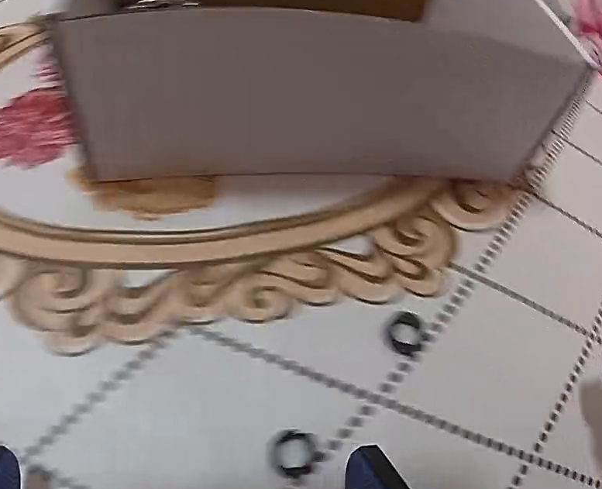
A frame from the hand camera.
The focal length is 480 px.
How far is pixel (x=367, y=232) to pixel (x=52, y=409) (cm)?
12 cm
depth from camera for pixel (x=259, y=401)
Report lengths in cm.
13 cm
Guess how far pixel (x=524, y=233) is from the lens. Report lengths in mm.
187 mm
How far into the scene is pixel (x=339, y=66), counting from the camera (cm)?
13 cm
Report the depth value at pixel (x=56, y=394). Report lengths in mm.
118 mm
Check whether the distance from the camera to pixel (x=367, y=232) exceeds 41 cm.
no
